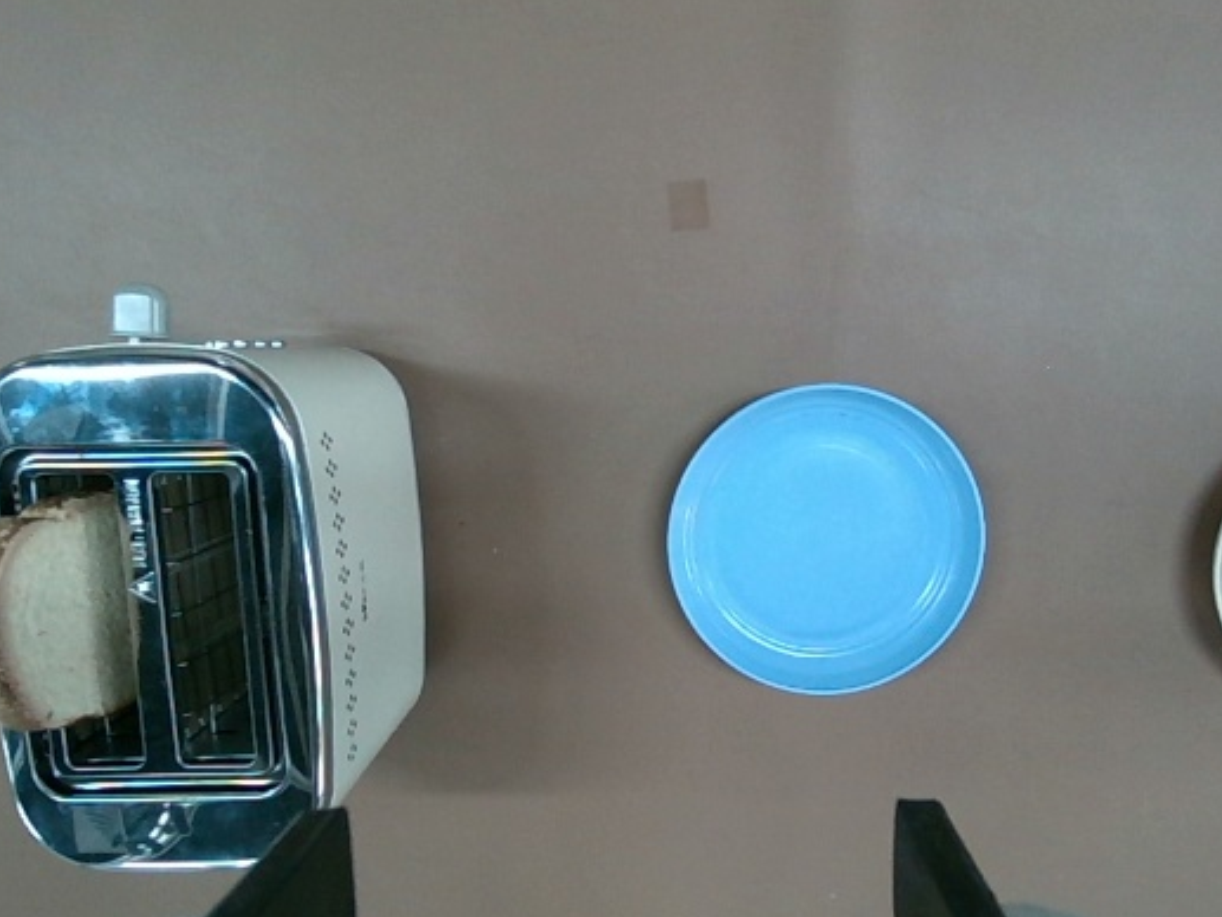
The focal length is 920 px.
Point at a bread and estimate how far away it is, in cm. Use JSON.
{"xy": [43, 575], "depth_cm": 38.9}
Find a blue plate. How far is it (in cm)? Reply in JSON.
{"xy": [826, 544], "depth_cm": 58.9}
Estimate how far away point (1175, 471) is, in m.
0.590
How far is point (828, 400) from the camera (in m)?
0.565
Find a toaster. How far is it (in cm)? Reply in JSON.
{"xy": [258, 466], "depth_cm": 40.4}
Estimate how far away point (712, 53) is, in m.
0.551
